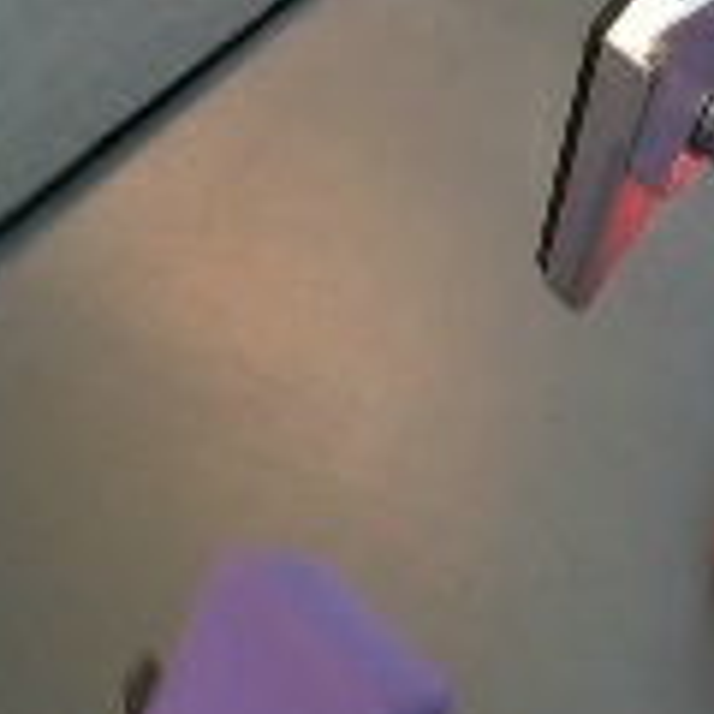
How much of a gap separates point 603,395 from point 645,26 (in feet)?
0.568

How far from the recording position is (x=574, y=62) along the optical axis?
0.361m

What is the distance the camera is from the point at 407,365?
0.277 m

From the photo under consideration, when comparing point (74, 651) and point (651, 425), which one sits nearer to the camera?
point (74, 651)

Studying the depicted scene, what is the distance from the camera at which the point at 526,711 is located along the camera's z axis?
223 mm

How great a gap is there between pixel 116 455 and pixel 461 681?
10.3 cm

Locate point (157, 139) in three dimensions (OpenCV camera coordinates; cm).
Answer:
(-7.2, -5.9, 33.0)

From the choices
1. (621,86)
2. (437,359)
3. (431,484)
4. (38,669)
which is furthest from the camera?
(437,359)

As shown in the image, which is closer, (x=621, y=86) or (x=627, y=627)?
(x=621, y=86)

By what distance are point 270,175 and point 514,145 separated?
88mm

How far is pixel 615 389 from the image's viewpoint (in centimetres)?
27.4

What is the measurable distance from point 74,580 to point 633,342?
168mm

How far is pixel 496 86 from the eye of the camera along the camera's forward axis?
35.1cm

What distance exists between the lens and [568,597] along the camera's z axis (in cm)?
23.9

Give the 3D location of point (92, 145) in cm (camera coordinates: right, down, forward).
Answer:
(-9.3, -5.5, 31.7)

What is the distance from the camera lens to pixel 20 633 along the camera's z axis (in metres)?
0.229

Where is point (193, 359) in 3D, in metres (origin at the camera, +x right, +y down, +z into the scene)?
(-0.049, 0.000, 0.276)

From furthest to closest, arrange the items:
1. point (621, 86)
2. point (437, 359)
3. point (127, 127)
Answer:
point (127, 127) → point (437, 359) → point (621, 86)

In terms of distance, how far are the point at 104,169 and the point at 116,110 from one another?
0.017m

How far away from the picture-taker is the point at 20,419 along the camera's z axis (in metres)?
0.263

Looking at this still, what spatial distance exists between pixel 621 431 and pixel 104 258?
6.45 inches

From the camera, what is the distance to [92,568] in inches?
9.41

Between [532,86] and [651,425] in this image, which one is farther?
[532,86]
